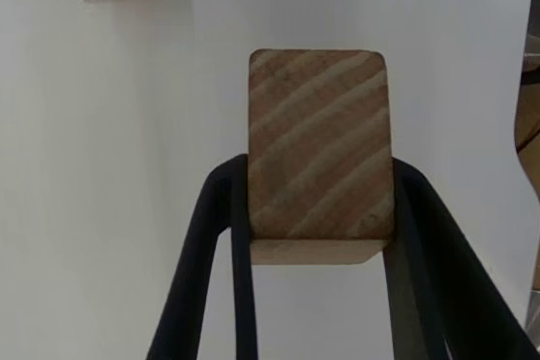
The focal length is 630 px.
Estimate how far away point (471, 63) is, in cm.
27.8
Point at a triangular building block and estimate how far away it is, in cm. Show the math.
Location: (319, 146)
Edge pixels: (248, 157), (392, 157)
Size in pixels = 392 − 248 = 144 px
Physical size ≈ 2.4 cm
Distance from the camera = focal length × physical size / size in pixels = 630 × 2.4 / 144 = 10.5 cm
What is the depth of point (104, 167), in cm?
27.3
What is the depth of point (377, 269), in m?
0.323
